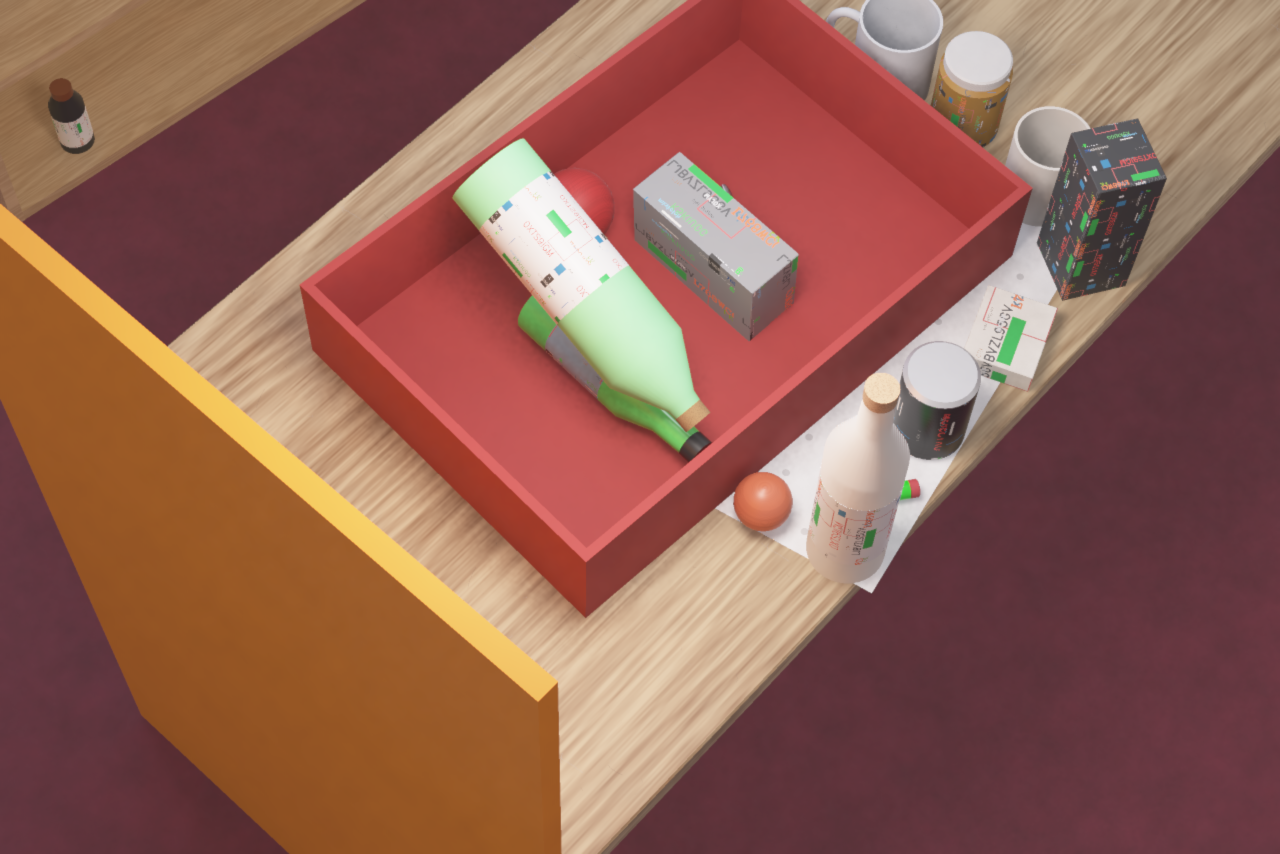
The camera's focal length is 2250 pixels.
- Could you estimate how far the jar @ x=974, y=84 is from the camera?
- About 2.29 m
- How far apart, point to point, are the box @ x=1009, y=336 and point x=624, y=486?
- About 0.41 m
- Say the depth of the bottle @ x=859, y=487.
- About 1.97 m
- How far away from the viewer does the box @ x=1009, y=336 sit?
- About 2.24 m
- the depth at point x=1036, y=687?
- About 2.81 m
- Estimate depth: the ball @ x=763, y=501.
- About 2.12 m
